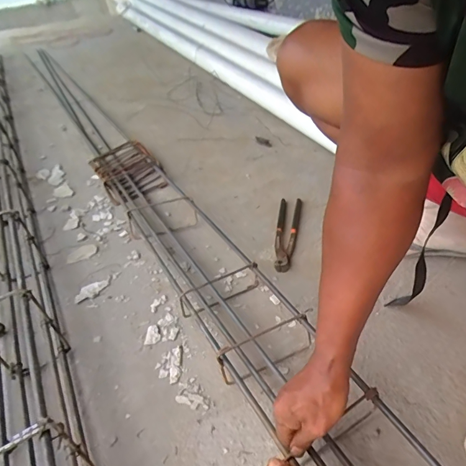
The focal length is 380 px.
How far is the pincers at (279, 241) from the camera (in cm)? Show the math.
Endpoints: (297, 198), (286, 271)
Physical span ~ 15.9 cm
Apparent span = sqrt((297 - 286)**2 + (271 - 198)**2) = 74 px
Depth = focal length * physical span / apparent span = 380 * 15.9 / 74 = 81.6 cm
